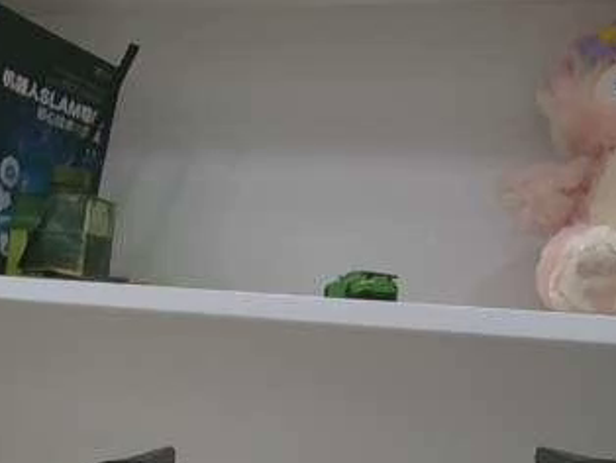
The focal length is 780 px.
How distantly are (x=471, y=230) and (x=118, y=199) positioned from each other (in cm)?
39.4

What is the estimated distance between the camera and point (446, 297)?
0.77 meters

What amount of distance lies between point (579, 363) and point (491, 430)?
10.6cm

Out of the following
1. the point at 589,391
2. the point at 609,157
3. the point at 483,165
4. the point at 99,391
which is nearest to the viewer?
the point at 609,157

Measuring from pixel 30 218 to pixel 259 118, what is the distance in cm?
26.1

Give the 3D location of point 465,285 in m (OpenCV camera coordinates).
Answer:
(0.157, 0.054, 0.764)

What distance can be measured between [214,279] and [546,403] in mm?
364

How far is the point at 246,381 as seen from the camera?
2.646 feet

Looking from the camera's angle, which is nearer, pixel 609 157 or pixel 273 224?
pixel 609 157

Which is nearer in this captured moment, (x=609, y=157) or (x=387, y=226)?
(x=609, y=157)

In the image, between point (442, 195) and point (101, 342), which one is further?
point (101, 342)

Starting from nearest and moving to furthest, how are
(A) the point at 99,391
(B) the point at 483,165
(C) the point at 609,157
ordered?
(C) the point at 609,157, (B) the point at 483,165, (A) the point at 99,391

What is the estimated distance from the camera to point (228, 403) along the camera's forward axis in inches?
31.82

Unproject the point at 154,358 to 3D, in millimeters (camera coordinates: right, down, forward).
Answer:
(-168, 139, 838)

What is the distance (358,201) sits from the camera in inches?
31.73

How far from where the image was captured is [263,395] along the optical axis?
0.80 m

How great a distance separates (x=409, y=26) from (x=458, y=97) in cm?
9.3

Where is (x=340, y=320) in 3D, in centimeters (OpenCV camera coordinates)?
(2.3, 6.4, 54.6)

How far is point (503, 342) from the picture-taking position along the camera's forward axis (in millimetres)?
743

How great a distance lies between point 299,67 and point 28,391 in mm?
474

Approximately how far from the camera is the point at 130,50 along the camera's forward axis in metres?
0.78

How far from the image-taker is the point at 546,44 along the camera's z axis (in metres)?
0.78

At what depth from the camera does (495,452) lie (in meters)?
0.73
